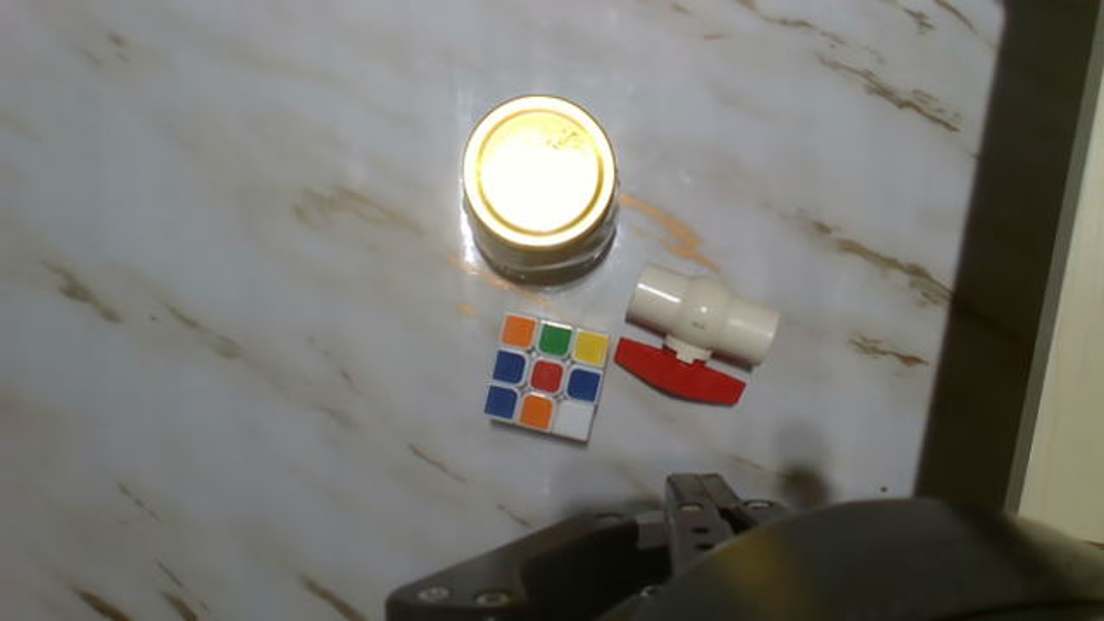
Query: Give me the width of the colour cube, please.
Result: 0.053 meters.
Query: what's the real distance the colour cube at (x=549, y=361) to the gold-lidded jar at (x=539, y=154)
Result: 0.101 meters.
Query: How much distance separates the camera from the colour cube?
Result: 0.386 meters.
